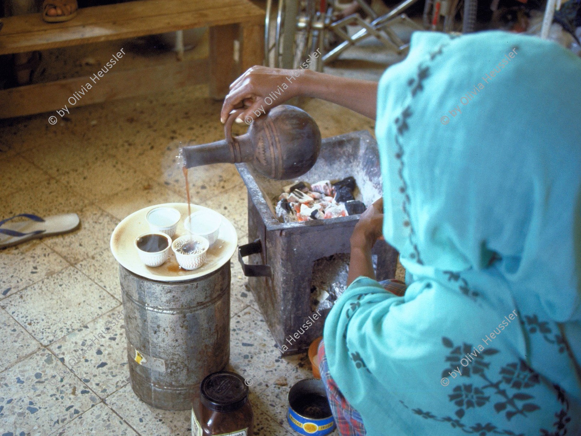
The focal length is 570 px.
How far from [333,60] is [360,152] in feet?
9.89

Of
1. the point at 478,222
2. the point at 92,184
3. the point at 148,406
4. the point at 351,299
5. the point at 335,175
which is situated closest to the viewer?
the point at 478,222

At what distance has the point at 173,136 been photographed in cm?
413

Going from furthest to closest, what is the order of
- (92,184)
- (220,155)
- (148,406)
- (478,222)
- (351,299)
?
(92,184) → (148,406) → (220,155) → (351,299) → (478,222)

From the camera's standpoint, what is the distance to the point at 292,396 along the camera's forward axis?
2.14 m

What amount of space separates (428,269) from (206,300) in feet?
3.17

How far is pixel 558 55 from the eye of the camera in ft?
3.41

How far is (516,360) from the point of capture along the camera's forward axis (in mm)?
1218

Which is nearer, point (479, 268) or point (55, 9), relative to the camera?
point (479, 268)

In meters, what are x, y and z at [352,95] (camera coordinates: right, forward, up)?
(0.21, 1.94, 0.42)

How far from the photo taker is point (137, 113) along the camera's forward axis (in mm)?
4415

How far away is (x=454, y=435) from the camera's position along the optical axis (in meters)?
1.36

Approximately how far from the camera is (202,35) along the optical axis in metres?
5.33

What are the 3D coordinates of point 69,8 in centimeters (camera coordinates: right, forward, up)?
(-146, 373, 139)

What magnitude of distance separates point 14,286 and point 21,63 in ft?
6.55

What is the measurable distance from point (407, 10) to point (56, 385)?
5567 mm

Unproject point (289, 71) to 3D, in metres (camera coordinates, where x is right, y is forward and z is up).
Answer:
(0.00, 1.93, 0.50)

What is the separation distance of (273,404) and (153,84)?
111 inches

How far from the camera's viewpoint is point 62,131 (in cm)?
412

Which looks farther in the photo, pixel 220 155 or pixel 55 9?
pixel 55 9

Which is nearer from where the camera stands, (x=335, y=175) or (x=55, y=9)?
(x=335, y=175)

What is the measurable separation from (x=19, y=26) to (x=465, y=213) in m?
3.52

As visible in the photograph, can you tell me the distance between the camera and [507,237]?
3.50 feet
